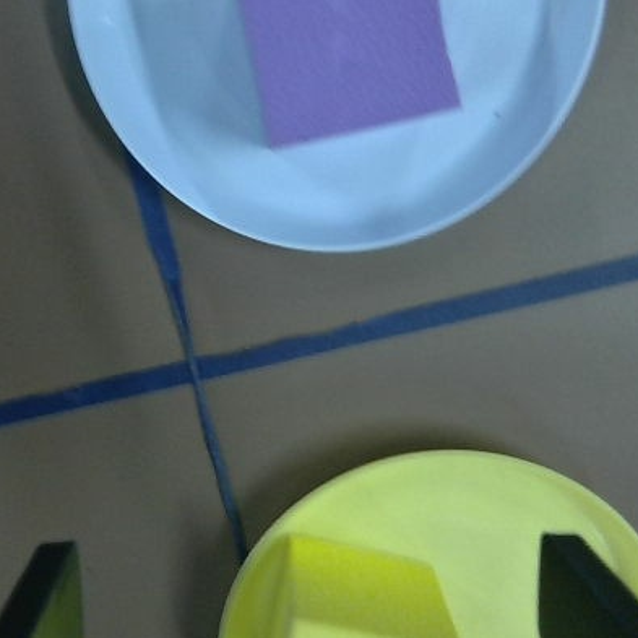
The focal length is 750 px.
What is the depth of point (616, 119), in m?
0.28
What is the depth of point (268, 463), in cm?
31.5
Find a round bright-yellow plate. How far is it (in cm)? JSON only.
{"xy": [505, 520], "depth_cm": 31.1}
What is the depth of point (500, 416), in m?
0.31
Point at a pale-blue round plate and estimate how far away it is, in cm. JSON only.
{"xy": [150, 91], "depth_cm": 28.5}
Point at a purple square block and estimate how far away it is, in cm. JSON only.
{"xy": [344, 18], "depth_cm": 22.0}
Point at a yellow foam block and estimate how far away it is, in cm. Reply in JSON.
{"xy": [357, 593], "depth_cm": 28.0}
